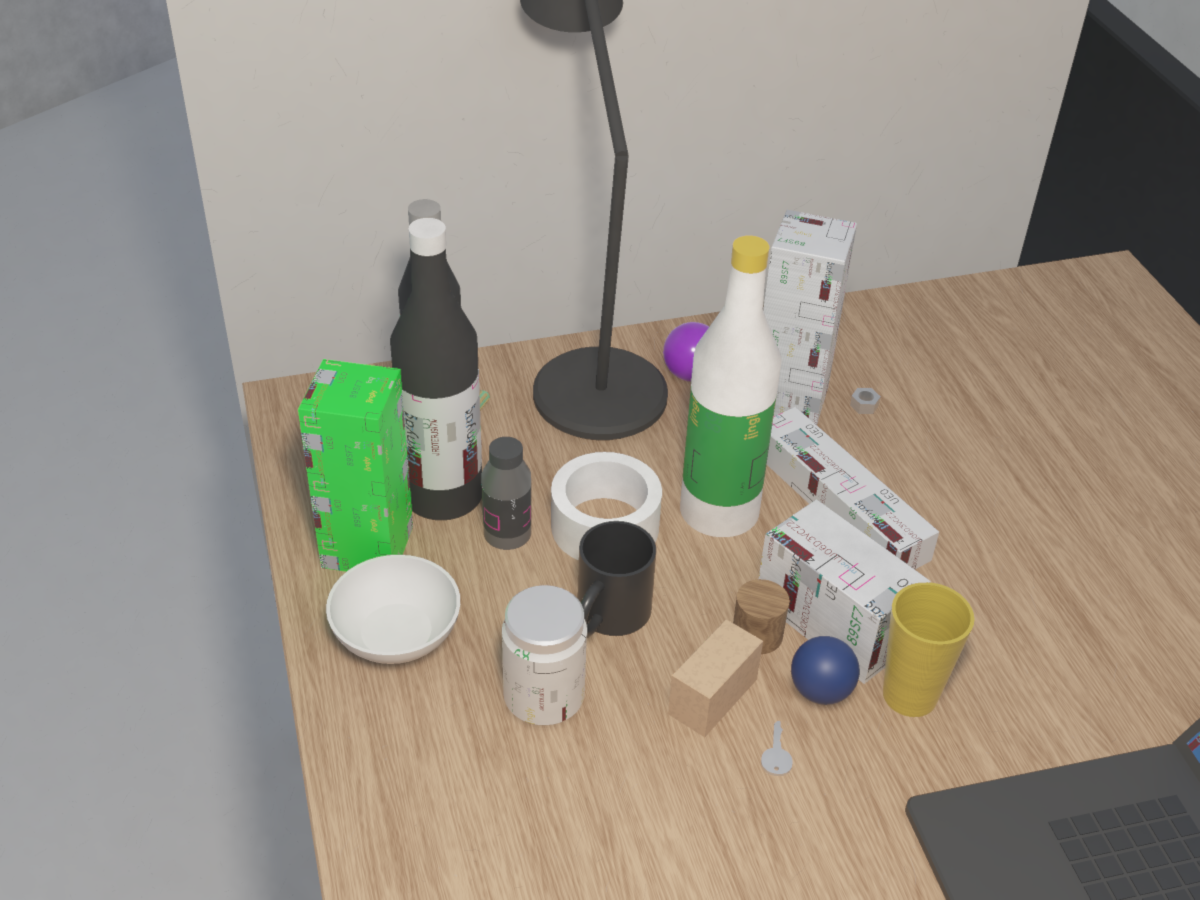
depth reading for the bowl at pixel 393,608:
4.2 ft.
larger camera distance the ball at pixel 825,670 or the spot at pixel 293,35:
The spot at pixel 293,35.
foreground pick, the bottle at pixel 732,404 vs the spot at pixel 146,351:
The bottle at pixel 732,404.
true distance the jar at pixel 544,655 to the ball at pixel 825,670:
0.8 ft.
